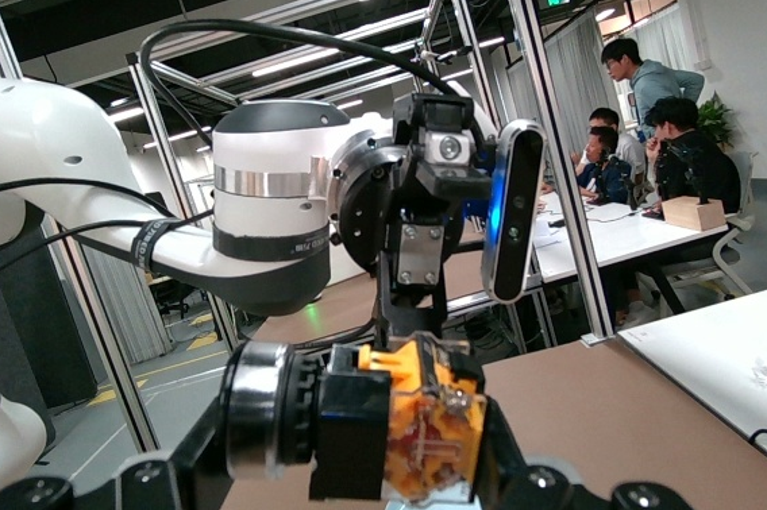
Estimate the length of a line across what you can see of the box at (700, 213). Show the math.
Physical span: about 24.9 cm
Edge pixels: (662, 209), (724, 217)
Span in pixels = sqrt((724 - 662)^2 + (217 - 209)^2) = 63 px
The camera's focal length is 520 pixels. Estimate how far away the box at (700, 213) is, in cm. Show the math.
Distance = focal length * physical span / span in pixels = 520 * 24.9 / 63 = 205.5 cm
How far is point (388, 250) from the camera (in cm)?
34.8
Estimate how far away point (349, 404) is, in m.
0.127
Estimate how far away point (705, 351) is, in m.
1.069
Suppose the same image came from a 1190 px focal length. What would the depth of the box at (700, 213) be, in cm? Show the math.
Distance = focal length * physical span / span in pixels = 1190 * 24.9 / 63 = 470.3 cm
